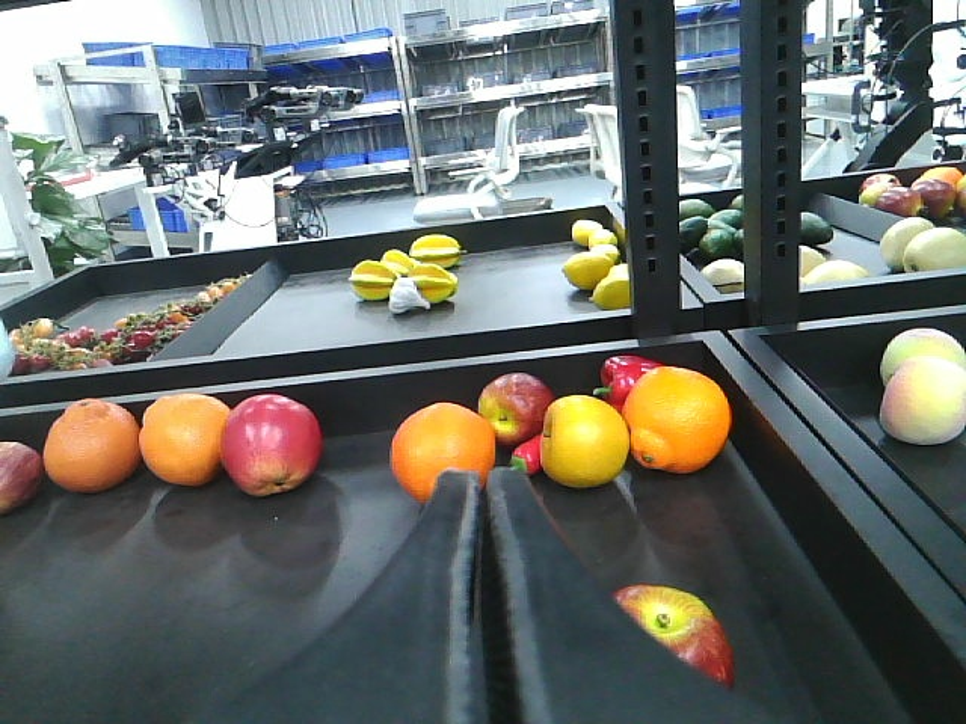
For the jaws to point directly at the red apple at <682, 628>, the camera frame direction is down.
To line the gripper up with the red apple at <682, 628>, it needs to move 10.8 cm to the right.
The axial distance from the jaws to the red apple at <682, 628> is 20.8 cm.
